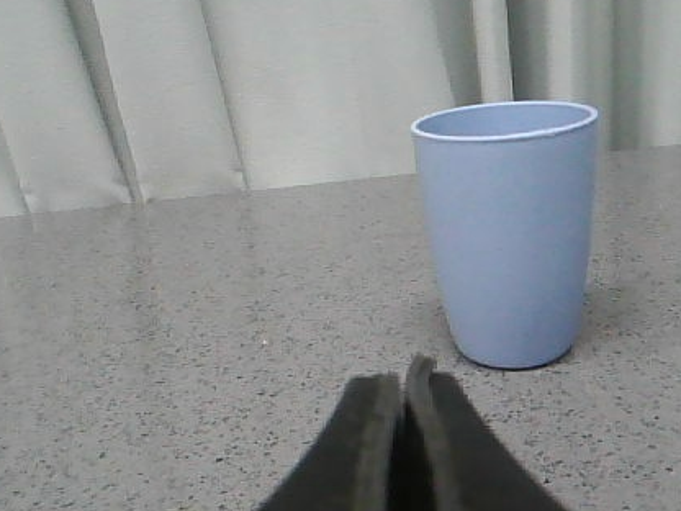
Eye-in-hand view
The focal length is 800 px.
[INFO] the spot at pixel x=526, y=289 camera depth (inches): 12.6
[INFO] dist the spot at pixel x=644, y=53 to the spot at pixel x=526, y=289 (inches): 17.9
[INFO] measured depth of the spot at pixel x=311, y=153 (inches): 27.1
